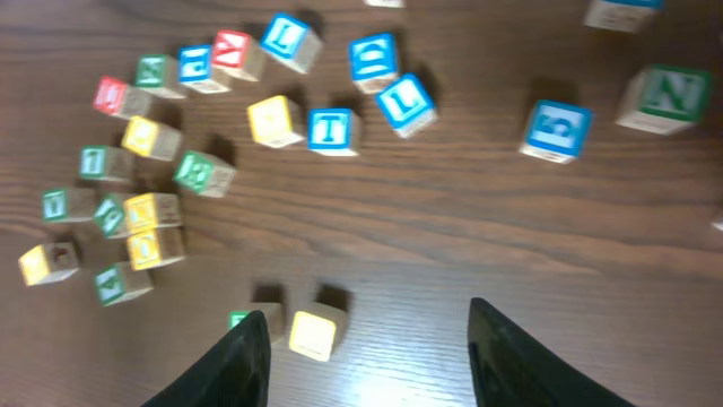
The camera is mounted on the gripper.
> how far left-right is the yellow-faced wooden cube at <151, 208> relative to the hand
Report lengths in centimeters.
17.8 cm left
> Does the TCP fall short of the yellow-faced wooden cube at <151, 208> after 10 cm along its heading? (Y/N)
Y
> Is the yellow cube at <49, 263> positioned to the left or right of the gripper in this frame?
Left
> The yellow block at <312, 329> is on the left or the right of the end effector?
Left
> Along the gripper's pointing direction, would the yellow block at <312, 329> lie beyond a 20 cm advance? (Y/N)
N
> How far does the hand have to reach forward to get level with the yellow cube at <49, 263>, in centimeters?
21.7 cm
